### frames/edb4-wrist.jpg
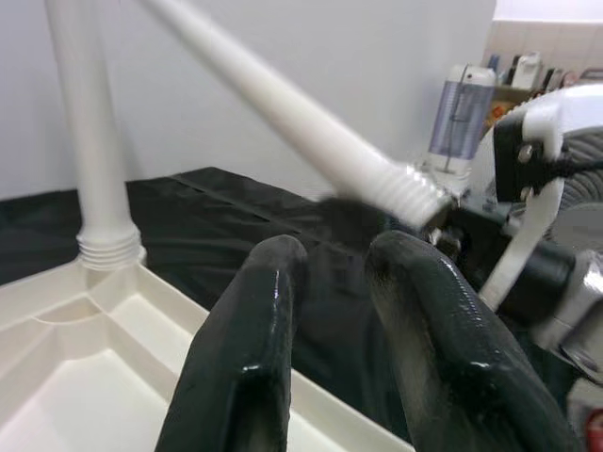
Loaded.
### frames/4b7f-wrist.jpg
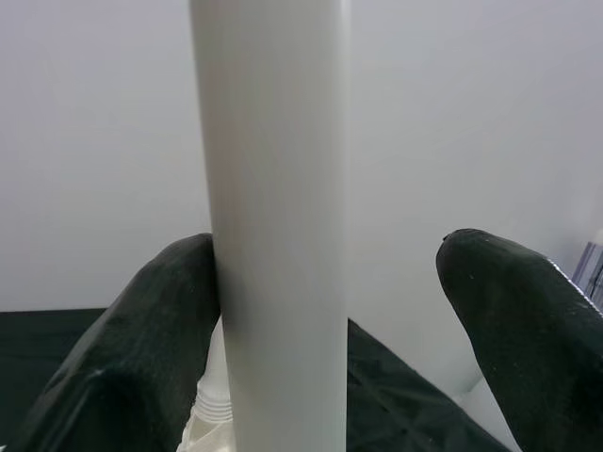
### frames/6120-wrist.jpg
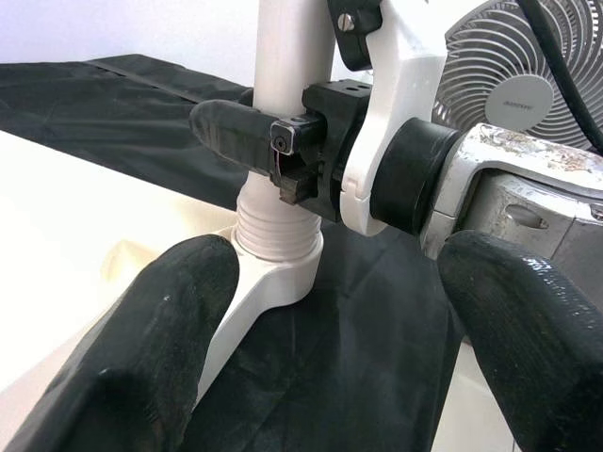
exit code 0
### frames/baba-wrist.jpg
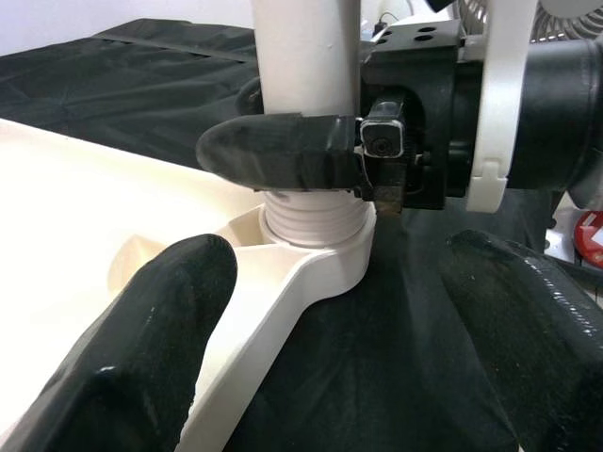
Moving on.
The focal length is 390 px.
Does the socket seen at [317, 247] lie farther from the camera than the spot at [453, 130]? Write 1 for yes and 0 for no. 1
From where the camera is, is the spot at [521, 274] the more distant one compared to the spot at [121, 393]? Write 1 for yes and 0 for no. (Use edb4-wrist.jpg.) 0
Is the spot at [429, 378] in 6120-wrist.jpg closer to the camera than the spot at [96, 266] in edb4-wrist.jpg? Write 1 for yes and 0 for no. 1
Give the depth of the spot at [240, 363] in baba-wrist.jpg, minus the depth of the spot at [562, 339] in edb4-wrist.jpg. -53 mm
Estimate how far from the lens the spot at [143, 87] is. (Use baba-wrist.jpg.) 436 mm
